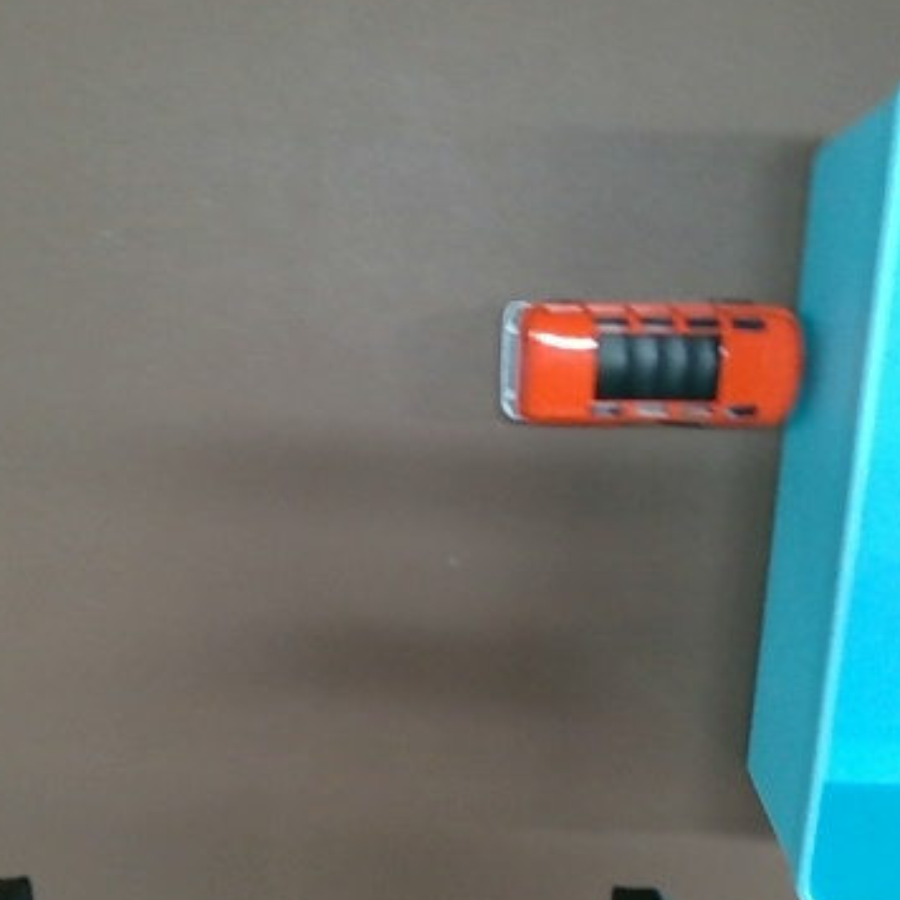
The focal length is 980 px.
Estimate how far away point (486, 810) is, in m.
0.497
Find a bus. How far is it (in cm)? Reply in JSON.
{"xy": [656, 365], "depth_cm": 38.6}
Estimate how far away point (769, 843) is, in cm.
49.7
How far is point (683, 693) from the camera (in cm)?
47.9
